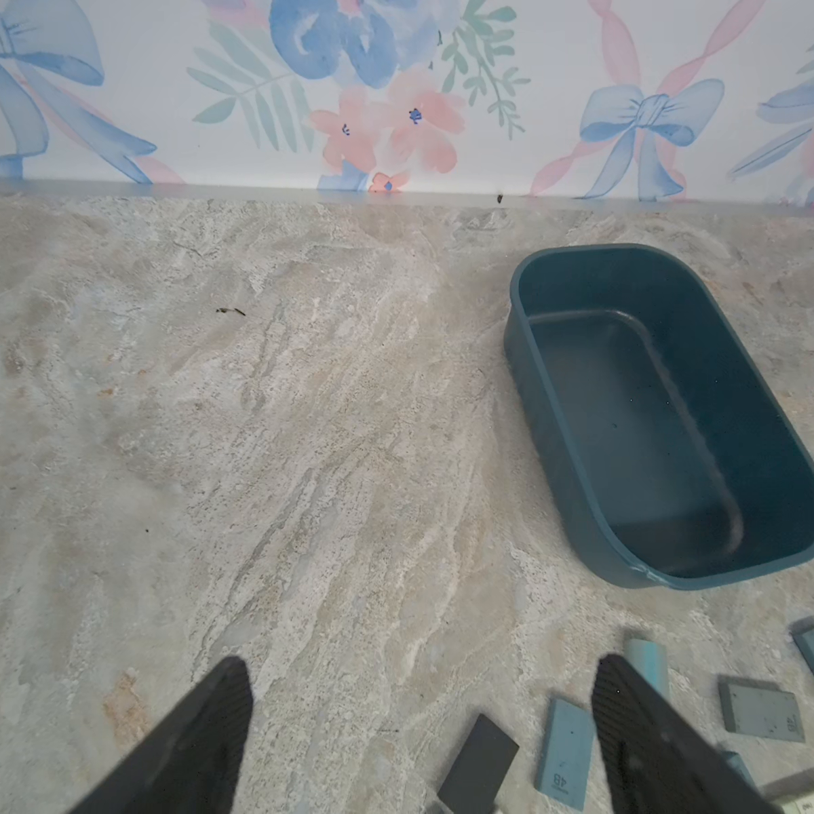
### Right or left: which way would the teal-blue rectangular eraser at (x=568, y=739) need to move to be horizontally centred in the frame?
Left

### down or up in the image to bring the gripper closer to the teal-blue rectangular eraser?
Down

